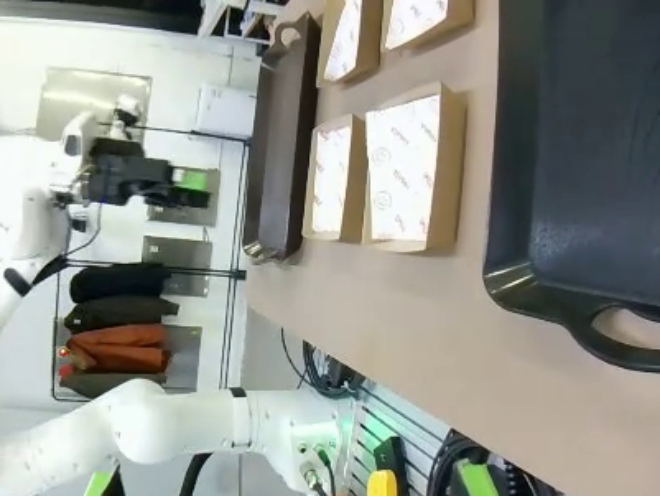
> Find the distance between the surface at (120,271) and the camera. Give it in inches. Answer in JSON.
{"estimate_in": 155.4}
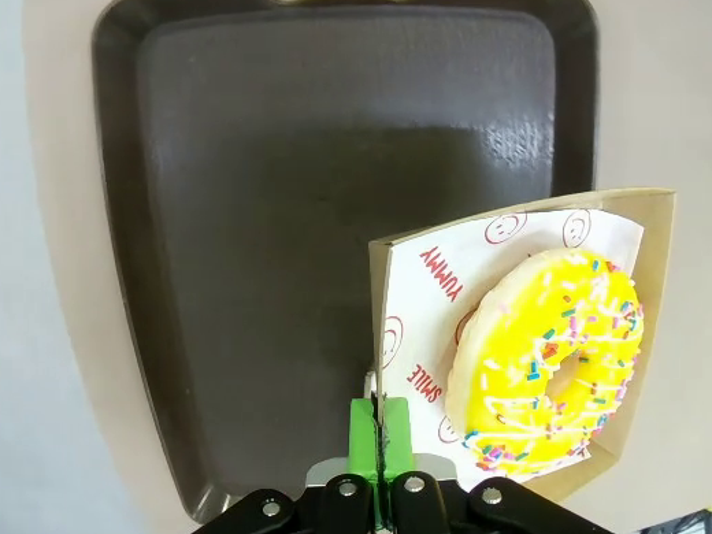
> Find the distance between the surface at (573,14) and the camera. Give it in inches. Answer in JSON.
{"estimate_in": 9.5}
